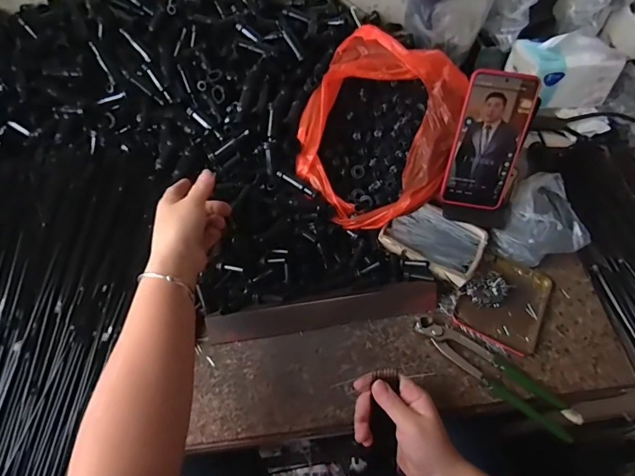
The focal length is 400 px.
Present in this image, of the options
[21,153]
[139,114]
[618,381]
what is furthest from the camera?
[139,114]

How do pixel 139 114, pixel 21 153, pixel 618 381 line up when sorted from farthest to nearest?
1. pixel 139 114
2. pixel 21 153
3. pixel 618 381

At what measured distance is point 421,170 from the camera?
52.2 cm

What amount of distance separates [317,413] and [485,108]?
1.319 ft

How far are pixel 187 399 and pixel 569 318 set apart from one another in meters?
0.47

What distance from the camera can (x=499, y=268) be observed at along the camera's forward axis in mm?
555

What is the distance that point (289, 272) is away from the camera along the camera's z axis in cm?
52.1

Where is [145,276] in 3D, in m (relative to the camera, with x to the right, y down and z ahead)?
(-0.158, 0.036, 0.371)

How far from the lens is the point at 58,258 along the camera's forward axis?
1.566ft

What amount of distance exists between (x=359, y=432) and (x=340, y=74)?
447mm

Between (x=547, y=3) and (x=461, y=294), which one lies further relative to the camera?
(x=547, y=3)

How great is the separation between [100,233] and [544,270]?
0.58 meters

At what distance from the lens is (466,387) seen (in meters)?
0.47

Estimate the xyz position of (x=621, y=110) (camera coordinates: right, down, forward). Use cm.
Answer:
(48.8, -20.6, 64.9)

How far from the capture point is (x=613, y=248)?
1.863 feet

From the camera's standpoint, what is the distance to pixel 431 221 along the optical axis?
0.56m

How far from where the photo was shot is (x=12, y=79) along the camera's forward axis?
0.57 meters

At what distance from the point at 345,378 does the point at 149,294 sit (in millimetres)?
244

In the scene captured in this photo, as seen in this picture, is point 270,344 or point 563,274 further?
point 563,274

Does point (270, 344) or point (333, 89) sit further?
point (333, 89)

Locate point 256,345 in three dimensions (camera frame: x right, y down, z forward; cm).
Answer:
(-7.4, 13.1, 49.1)

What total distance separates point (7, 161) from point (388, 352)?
1.767ft

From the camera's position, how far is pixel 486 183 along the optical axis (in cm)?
51.5
